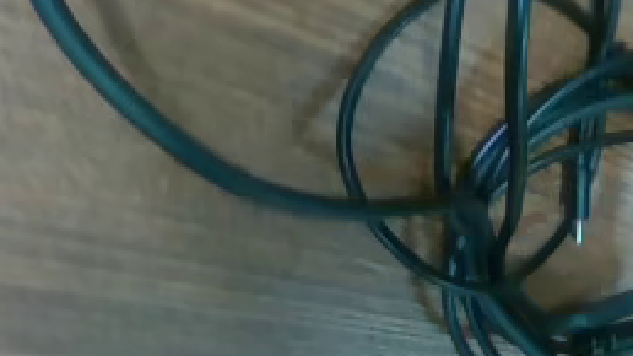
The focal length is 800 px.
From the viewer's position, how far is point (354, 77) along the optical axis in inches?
7.36

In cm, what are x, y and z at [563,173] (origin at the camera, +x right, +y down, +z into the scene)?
(7.4, -0.1, 23.0)

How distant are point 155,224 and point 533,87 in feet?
0.35

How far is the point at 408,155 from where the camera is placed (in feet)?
0.67

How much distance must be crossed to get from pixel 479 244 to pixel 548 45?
0.06 m

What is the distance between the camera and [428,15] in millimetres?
193

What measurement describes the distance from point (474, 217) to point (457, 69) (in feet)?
0.13

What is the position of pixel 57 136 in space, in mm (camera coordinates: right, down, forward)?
(-49, -8, 164)

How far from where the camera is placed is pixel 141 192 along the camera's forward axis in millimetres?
174

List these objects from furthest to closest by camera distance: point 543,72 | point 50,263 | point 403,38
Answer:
point 543,72 > point 403,38 > point 50,263

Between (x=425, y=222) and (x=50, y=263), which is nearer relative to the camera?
(x=50, y=263)

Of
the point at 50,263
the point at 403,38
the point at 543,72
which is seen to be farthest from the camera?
the point at 543,72

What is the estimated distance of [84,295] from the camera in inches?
6.91

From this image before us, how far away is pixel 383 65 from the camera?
7.53 inches

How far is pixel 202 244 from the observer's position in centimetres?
18.4

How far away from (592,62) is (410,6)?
6.5 centimetres

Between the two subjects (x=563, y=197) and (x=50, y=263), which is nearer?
(x=50, y=263)

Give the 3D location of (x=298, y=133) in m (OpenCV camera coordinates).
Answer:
(-0.003, -0.010, 0.187)

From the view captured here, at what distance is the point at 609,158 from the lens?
0.24m

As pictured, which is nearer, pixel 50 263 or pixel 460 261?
pixel 50 263

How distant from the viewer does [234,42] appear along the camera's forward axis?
17.3 centimetres

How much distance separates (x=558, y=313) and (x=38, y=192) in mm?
158

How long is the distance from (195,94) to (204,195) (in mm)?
23
